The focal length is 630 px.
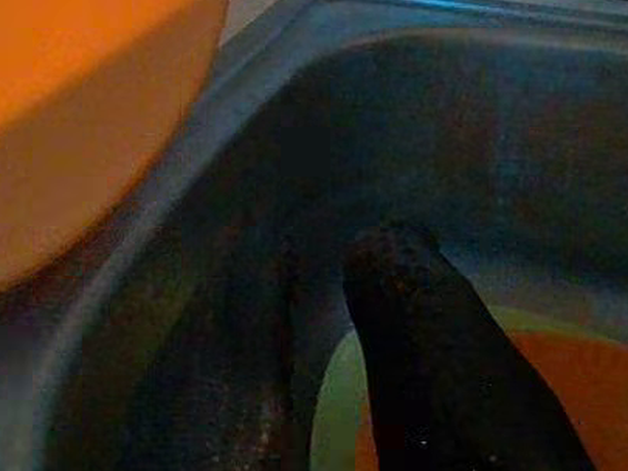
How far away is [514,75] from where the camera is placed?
329 mm

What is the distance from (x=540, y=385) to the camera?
0.07 meters

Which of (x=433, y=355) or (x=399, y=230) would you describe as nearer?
(x=433, y=355)

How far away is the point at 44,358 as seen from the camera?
12.7cm

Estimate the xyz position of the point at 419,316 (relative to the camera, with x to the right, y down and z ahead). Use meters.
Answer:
(0.012, 0.009, 0.075)

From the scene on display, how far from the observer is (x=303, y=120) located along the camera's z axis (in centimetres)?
27.9

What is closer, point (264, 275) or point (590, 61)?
point (264, 275)

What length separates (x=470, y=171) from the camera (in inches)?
14.04

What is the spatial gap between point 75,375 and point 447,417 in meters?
0.09

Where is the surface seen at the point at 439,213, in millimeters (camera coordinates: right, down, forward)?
(74, -14, 370)

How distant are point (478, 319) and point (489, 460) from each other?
1.8cm

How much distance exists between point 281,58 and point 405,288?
0.22 metres

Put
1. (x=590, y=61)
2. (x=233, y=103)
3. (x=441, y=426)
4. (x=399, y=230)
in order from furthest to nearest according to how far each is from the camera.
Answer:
(x=590, y=61)
(x=233, y=103)
(x=399, y=230)
(x=441, y=426)

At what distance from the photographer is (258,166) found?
24.6 centimetres

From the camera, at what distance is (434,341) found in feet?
0.23

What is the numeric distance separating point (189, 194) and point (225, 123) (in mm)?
45

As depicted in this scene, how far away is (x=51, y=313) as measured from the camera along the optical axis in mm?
135

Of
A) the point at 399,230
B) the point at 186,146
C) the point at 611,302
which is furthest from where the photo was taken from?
the point at 611,302

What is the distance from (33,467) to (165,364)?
62 millimetres

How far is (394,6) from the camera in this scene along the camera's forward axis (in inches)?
13.47

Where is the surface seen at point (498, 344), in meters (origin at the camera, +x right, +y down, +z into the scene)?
(0.021, 0.012, 0.072)

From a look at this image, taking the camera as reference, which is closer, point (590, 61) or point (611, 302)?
point (590, 61)

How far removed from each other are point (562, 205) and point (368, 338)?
1.012ft
